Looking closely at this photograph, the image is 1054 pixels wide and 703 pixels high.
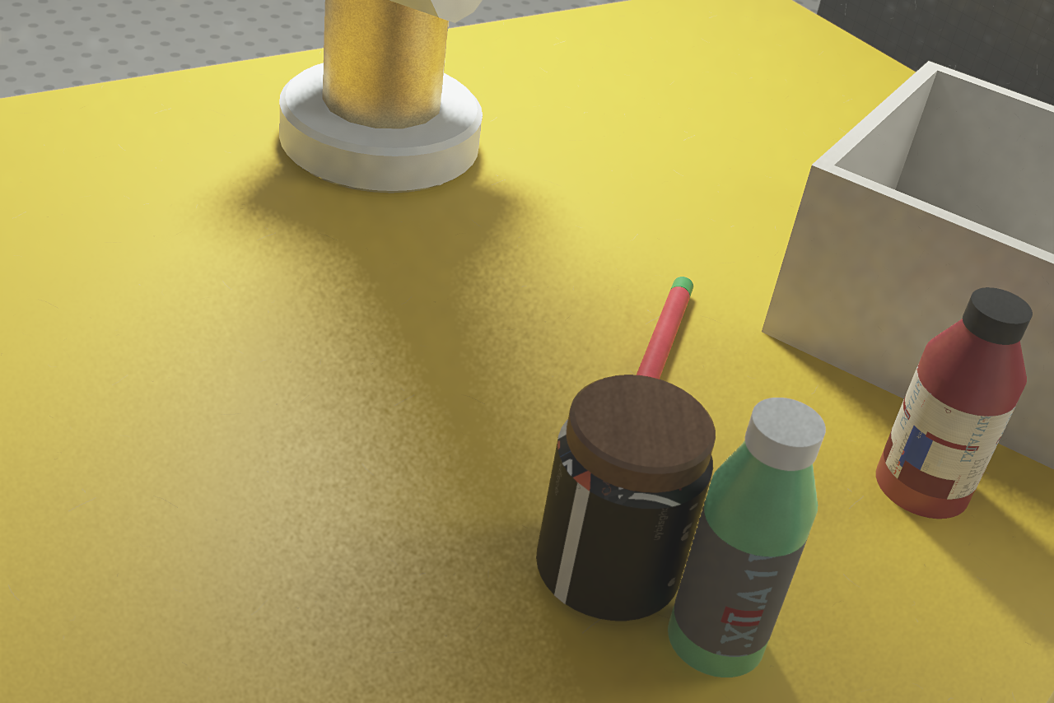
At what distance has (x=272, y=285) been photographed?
765 mm

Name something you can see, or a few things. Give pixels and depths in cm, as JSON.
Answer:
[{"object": "jar", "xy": [625, 496], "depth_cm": 53.9}, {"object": "marker", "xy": [666, 328], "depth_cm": 75.7}]

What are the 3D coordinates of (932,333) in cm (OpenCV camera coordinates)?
(23.3, -1.0, 72.3)

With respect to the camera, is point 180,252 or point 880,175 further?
point 880,175

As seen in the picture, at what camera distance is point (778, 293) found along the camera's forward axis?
2.526 ft

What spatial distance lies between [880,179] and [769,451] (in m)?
0.401

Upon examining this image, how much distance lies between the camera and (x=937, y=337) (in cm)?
64.5

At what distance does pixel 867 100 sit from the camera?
1079 mm

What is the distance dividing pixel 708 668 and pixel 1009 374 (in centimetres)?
21.1

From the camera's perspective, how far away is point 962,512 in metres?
0.681

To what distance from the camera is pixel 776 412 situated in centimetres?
51.2

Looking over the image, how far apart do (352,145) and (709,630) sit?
433 millimetres

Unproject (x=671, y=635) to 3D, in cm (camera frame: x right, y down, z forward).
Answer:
(6.7, 13.1, 58.3)

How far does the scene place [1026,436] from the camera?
0.720m

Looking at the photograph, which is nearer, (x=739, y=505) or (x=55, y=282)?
(x=739, y=505)

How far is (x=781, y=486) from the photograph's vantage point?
0.509 metres

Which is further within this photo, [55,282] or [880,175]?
[880,175]

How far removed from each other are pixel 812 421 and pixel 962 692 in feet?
0.565
